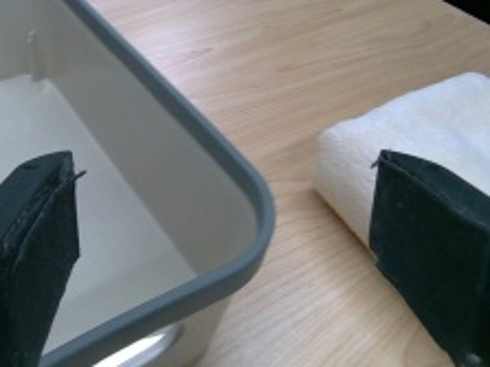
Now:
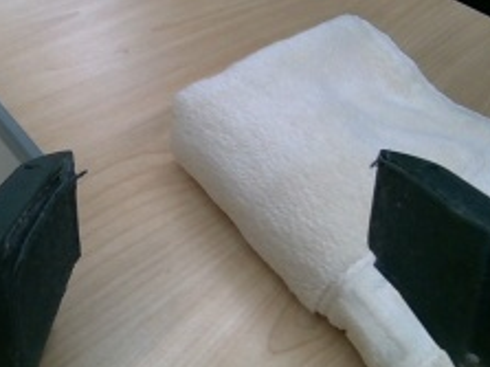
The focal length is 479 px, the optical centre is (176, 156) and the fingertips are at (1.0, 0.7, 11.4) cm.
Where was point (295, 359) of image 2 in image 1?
out of view
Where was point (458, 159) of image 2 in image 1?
out of view
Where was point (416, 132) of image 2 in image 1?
out of view
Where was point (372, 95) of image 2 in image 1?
out of view
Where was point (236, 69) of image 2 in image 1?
[378, 113]
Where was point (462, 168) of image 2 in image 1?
out of view
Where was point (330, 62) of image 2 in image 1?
[461, 114]
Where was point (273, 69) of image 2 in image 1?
[412, 116]
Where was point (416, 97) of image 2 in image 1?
out of view
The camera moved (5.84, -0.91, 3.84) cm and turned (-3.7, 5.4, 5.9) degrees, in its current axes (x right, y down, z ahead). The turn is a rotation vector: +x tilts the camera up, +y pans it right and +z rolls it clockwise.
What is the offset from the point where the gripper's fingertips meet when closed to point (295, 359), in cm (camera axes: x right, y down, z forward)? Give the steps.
In image 1: out of view, so can't triangulate
Estimated depth ~ 21.1 cm
Right of the camera = (x - centre x) * depth / focal length = (295 - 176) * 21.1 / 479 = 5.2 cm
Down from the camera = (y - centre y) * depth / focal length = (359 - 156) * 21.1 / 479 = 8.9 cm
From the fingertips = (right, down, depth) - fingertips = (5.2, 8.9, 21.1) - (1.0, 0.7, 11.4) = (4.2, 8.2, 9.7) cm
Between the fingers? no
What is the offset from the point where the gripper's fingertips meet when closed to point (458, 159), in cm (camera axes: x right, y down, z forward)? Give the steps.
In image 1: out of view, so can't triangulate
Estimated depth ~ 23.2 cm
Right of the camera = (x - centre x) * depth / focal length = (458 - 176) * 23.2 / 479 = 13.7 cm
Down from the camera = (y - centre y) * depth / focal length = (159 - 156) * 23.2 / 479 = 0.1 cm
From the fingertips = (right, down, depth) - fingertips = (13.7, 0.1, 23.2) - (1.0, 0.7, 11.4) = (12.7, -0.6, 11.8) cm
Between the fingers? no
